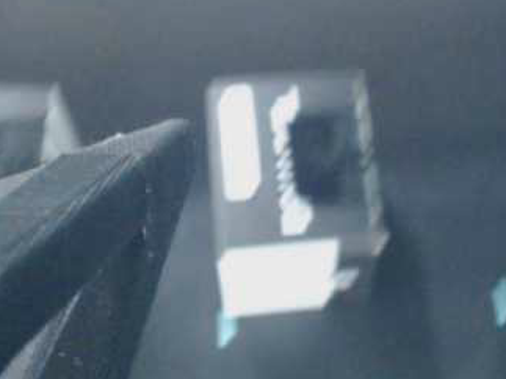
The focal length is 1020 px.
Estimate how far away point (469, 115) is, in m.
0.389
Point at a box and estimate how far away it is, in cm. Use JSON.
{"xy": [296, 196], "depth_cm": 30.7}
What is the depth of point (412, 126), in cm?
38.5
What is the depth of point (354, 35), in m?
0.404
